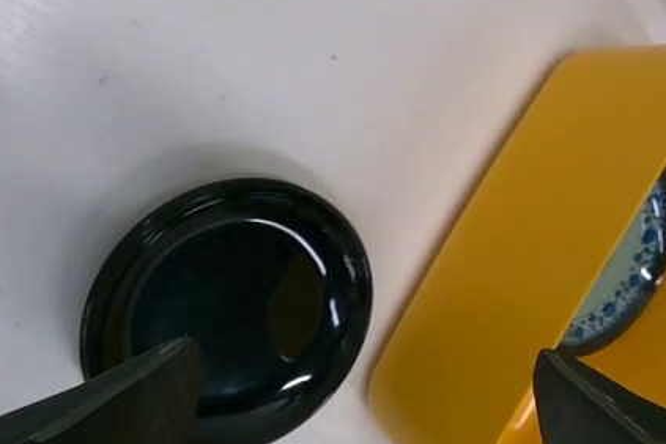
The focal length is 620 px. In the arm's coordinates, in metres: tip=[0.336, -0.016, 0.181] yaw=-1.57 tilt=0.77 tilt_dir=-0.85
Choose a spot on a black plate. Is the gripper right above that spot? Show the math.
Black plate: at (247, 265)
Going straight down, the gripper lands at: (166, 209)
Error right in the picture: about 0.037 m
Error up in the picture: about -0.037 m
Picture right, in the arm's axes = (cos(yaw), sin(yaw)) = (cos(-1.57), sin(-1.57)) = (0.001, -1.000)
Picture up, in the arm's axes = (-sin(yaw), cos(yaw)) = (1.000, 0.001)
Move = error right * picture right + error up * picture up = 0.037 * (0.001, -1.000) + (-0.037) * (1.000, 0.001) = (-0.037, -0.037) m
Target = tip + move = (0.336, -0.016) + (-0.037, -0.037) = (0.299, -0.053) m
Distance to move = sqrt((-0.037)^2 + (-0.037)^2) = 0.052 m
Lined up (within 0.02 m)? 0.052 >= 0.02, so no
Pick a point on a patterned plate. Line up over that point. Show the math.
Patterned plate: at (629, 281)
Going straight down, the gripper lands at: (166, 209)
Error right in the picture: about 0.317 m
Error up in the picture: about -0.102 m
Picture right, in the arm's axes = (cos(yaw), sin(yaw)) = (cos(-1.57), sin(-1.57)) = (0.001, -1.000)
Picture up, in the arm's axes = (-sin(yaw), cos(yaw)) = (1.000, 0.001)
Move = error right * picture right + error up * picture up = 0.317 * (0.001, -1.000) + (-0.102) * (1.000, 0.001) = (-0.102, -0.317) m
Target = tip + move = (0.336, -0.016) + (-0.102, -0.317) = (0.234, -0.333) m
Distance to move = sqrt((-0.102)^2 + (-0.317)^2) = 0.333 m
Lined up already (within 0.02 m)? 0.333 >= 0.02, so no
